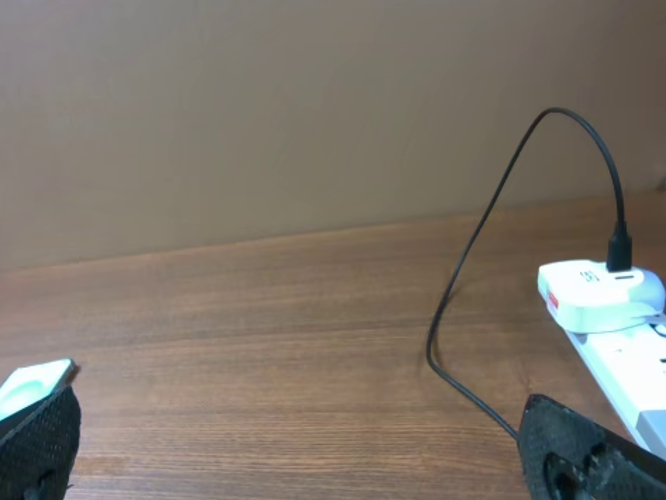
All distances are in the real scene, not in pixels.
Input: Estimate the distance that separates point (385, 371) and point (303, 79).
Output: 14.3 inches.
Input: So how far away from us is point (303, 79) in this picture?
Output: 21.7 inches.
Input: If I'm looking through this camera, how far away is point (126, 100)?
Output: 22.7 inches.
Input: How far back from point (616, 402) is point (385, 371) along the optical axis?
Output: 2.6 inches.
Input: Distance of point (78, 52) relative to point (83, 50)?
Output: 0.4 inches.
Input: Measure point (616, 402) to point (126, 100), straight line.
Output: 23.7 inches.
